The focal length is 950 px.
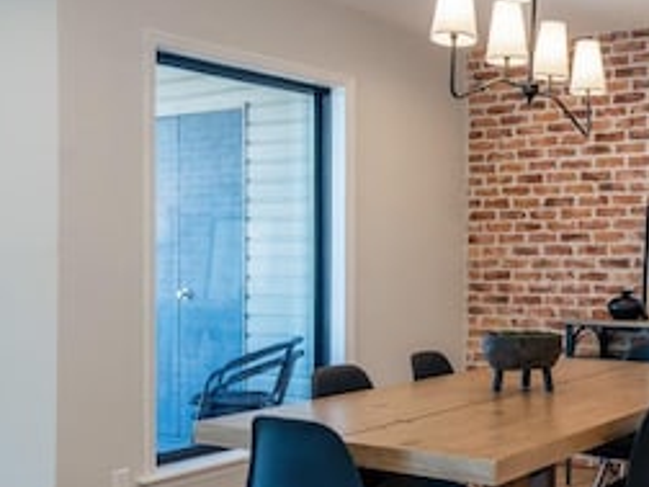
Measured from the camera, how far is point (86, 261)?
403 centimetres

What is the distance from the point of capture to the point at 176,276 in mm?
4573

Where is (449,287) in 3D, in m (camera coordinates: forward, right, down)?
(5.76, 0.76, 0.27)

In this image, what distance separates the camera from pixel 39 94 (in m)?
3.91

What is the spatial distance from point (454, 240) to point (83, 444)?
2636 millimetres

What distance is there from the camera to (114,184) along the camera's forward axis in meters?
4.14

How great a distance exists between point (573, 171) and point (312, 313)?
172cm

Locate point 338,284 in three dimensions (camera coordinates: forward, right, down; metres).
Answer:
(5.09, 0.09, 0.22)

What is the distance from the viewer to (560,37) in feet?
10.3

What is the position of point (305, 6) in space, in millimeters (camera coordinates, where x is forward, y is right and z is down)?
(4852, -80, -1181)

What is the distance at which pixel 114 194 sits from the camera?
13.6 feet

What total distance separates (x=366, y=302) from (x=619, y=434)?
2.74m

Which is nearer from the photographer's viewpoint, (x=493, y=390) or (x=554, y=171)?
(x=493, y=390)

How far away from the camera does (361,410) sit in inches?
111

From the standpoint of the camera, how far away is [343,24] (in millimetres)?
5076

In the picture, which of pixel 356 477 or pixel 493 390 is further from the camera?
pixel 493 390

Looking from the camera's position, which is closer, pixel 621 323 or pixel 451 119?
pixel 621 323

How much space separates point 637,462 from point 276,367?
2.84 metres

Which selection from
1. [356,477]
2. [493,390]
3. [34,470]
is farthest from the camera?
[34,470]

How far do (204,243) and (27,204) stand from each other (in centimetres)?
99

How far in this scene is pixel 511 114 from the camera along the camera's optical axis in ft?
18.8

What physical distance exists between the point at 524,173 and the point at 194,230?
6.83ft

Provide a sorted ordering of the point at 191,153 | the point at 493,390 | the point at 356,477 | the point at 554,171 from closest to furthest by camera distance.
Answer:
1. the point at 356,477
2. the point at 493,390
3. the point at 191,153
4. the point at 554,171
